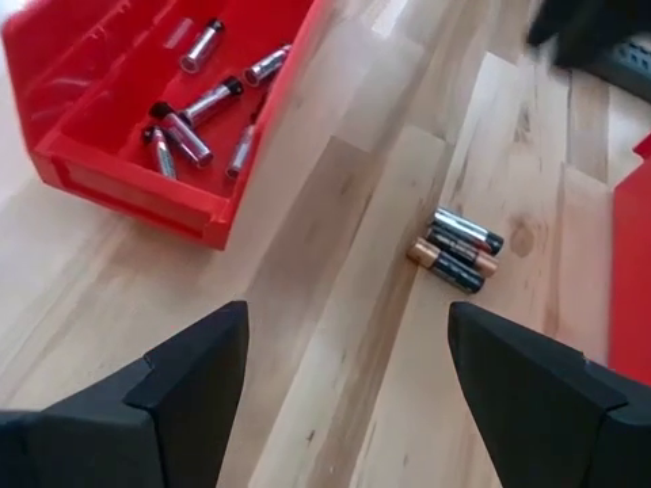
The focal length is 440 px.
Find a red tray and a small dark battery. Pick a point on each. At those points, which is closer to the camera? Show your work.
Red tray: at (96, 49), depth ≈ 21.1 cm
Small dark battery: at (425, 252), depth ≈ 27.2 cm
Compare the depths: 21.1 < 27.2
Closer: red tray
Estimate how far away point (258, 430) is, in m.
0.209
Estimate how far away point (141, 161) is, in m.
0.258
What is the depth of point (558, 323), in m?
0.282
